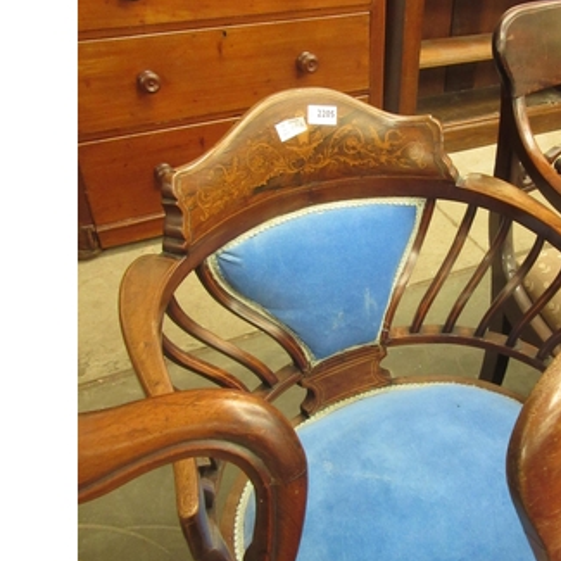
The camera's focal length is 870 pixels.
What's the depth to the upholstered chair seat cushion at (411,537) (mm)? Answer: Somewhere near 984 mm.
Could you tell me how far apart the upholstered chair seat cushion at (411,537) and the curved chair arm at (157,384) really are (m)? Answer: About 0.338 m.
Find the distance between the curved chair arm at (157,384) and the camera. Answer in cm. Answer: 85.8 cm, roughly.
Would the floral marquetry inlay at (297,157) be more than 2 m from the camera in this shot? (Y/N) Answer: N
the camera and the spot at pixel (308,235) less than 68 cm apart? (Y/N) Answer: N
